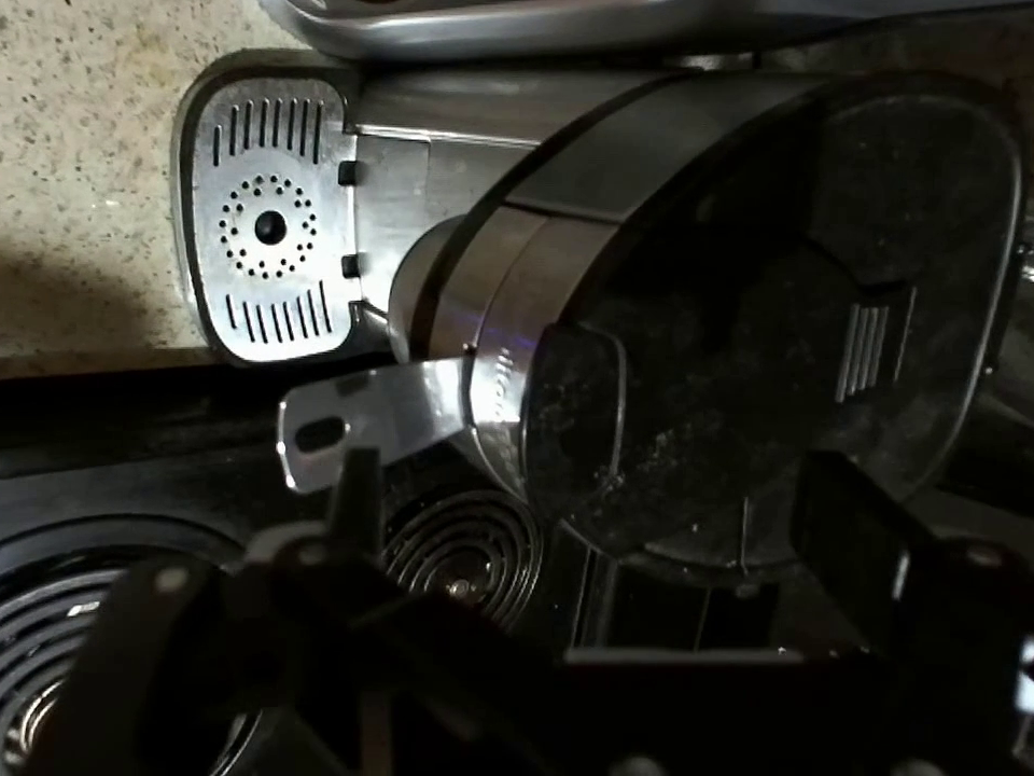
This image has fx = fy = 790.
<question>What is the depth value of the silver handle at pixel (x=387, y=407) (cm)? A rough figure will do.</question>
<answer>Looks like 19 cm.</answer>
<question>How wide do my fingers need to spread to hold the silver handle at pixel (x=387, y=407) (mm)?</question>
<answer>Looks like 24 mm.</answer>
